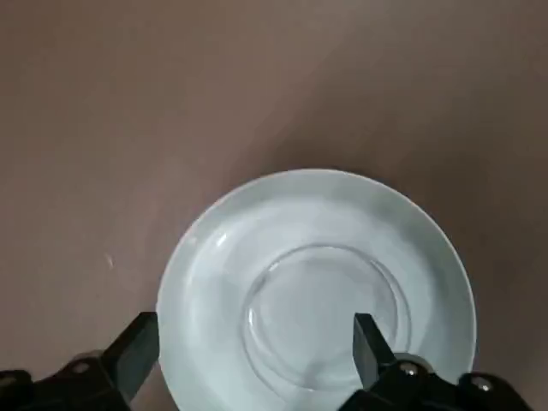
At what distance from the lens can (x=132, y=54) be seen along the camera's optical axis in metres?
0.206

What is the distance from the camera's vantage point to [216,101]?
0.206m

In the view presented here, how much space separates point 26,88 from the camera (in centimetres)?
20.7

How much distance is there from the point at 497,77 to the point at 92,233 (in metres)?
0.270

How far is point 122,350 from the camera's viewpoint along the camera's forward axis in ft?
0.356

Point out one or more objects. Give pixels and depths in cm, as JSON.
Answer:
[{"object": "ringed dish", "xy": [315, 290], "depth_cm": 20.2}]

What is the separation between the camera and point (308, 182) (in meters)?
0.197

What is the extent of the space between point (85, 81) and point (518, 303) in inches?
12.00

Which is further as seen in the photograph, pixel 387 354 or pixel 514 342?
pixel 514 342

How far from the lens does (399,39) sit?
0.203 m

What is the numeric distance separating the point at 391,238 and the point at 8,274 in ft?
0.789

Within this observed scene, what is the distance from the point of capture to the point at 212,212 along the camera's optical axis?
197 mm

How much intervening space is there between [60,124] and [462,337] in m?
0.276

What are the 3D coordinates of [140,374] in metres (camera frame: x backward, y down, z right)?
(-0.123, 0.061, -0.050)

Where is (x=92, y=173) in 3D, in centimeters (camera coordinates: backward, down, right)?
(-20.8, -2.3, -11.5)

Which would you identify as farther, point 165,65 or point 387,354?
point 165,65

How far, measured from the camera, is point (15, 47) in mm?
206
